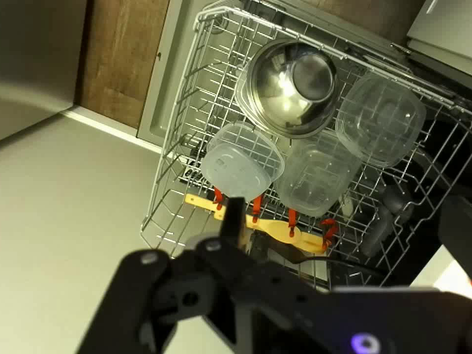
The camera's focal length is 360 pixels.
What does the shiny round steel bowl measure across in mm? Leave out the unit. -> 177
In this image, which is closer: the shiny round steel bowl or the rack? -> shiny round steel bowl
